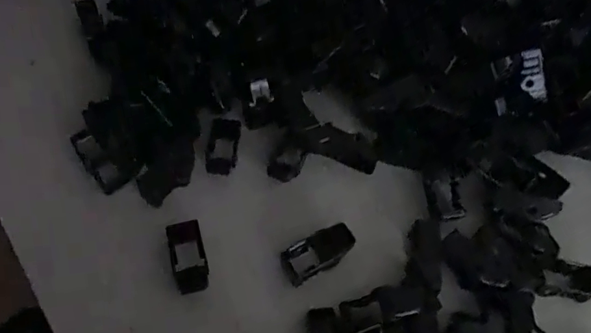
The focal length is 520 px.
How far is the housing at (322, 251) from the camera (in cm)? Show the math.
Endpoints: (285, 271), (352, 233)
True span ~ 5.2 cm
Apparent span = sqrt((352 - 285)**2 + (271 - 233)**2) = 77 px
Distance = focal length * true span / apparent span = 520 * 5.2 / 77 = 35.1 cm
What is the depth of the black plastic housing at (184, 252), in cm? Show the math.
Endpoints: (179, 222), (195, 292)
True span ~ 4.7 cm
Apparent span = sqrt((195 - 179)**2 + (292 - 222)**2) = 72 px
Distance = focal length * true span / apparent span = 520 * 4.7 / 72 = 33.9 cm
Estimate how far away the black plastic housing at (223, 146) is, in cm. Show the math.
Endpoints: (226, 119), (219, 174)
True span ~ 4.2 cm
Apparent span = sqrt((226 - 219)**2 + (174 - 119)**2) = 55 px
Distance = focal length * true span / apparent span = 520 * 4.2 / 55 = 39.7 cm
